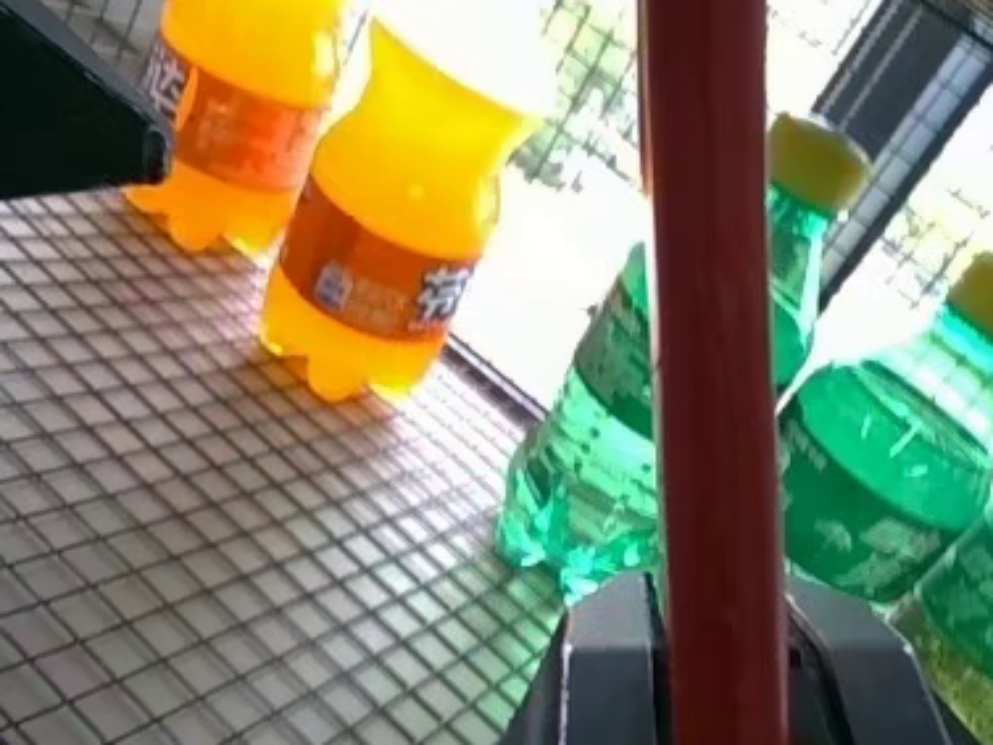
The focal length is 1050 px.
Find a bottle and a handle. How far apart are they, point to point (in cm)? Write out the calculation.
Bottle: at (399, 209), depth: about 32.8 cm
Handle: at (715, 35), depth: about 5.7 cm
Difference in the image plane: about 9.8 cm
Depth difference = 32.8 - 5.7 = 27.1 cm
Total distance = sqrt(difference in the image plane^2 + depth difference^2) = sqrt(9.8^2 + 27.1^2) = 28.8 cm
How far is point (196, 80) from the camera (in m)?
0.357
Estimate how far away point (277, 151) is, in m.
0.374
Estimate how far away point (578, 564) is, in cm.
33.6
